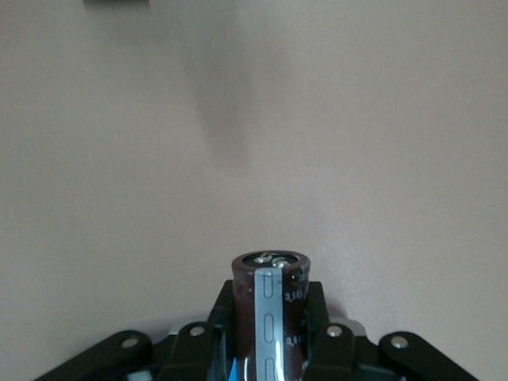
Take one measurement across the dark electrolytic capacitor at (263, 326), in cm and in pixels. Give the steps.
True size ~ 2.5 cm
Opposite edges: (236, 326), (305, 326)
Size in pixels = 305 - 236 = 69 px
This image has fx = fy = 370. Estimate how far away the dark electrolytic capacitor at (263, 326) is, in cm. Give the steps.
Depth = focal length * true size / size in pixels = 370 * 2.5 / 69 = 13.4 cm
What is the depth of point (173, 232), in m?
0.311
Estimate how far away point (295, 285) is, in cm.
12.9
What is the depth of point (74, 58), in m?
0.276
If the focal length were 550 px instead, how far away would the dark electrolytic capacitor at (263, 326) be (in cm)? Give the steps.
Depth = focal length * true size / size in pixels = 550 * 2.5 / 69 = 19.9 cm
